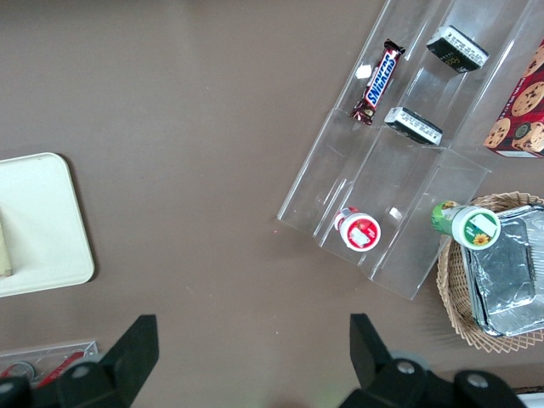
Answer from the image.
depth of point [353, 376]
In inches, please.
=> 27.1 in
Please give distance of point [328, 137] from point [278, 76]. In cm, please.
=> 13.8 cm
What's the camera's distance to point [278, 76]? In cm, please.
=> 59.0 cm
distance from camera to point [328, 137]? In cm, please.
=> 60.4 cm
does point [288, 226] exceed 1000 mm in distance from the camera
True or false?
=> false
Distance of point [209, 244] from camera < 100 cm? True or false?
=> true
